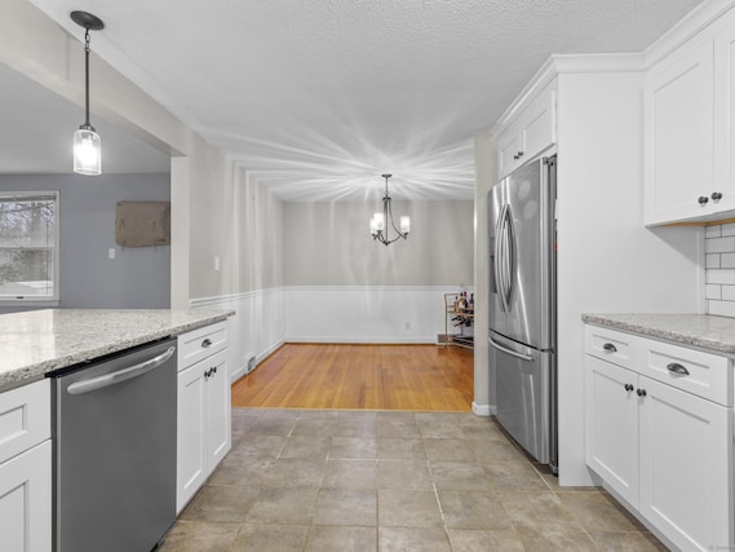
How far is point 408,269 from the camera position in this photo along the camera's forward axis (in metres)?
6.40

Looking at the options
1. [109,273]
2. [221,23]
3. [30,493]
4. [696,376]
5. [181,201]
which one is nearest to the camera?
[30,493]

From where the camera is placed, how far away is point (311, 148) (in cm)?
366

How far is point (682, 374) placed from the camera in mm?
1503

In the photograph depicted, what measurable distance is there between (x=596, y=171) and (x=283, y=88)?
5.99ft

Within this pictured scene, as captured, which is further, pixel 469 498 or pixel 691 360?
pixel 469 498

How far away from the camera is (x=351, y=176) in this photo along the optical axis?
4752 millimetres

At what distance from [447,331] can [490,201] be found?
3500 mm

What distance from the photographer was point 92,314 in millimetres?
2131

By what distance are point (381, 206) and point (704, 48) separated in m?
4.81

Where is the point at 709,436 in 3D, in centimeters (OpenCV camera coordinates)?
(112, 52, 138)

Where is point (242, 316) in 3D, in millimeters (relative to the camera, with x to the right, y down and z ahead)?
(-1316, 419, 4380)

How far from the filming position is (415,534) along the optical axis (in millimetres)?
1757

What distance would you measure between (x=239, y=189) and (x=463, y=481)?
3459 millimetres

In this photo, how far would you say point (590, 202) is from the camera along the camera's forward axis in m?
2.18

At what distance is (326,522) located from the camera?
1834mm

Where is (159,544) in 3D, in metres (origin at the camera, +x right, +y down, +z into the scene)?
(-0.84, 1.08, 1.68)

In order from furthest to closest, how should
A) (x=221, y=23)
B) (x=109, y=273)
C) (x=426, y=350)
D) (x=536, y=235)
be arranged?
(x=426, y=350), (x=109, y=273), (x=536, y=235), (x=221, y=23)

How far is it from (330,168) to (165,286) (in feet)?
7.68

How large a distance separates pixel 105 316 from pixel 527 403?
2314mm

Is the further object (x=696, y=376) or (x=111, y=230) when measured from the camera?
(x=111, y=230)

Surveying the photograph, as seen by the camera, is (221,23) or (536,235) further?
(536,235)

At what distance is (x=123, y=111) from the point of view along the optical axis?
2.39m
